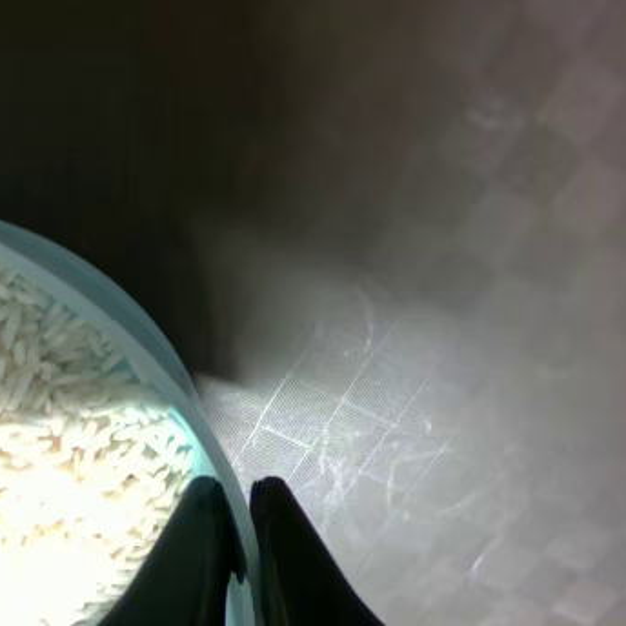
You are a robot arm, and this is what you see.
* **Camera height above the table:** 10.2 cm
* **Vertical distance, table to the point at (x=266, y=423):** 0.0 cm
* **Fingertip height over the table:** 2.3 cm
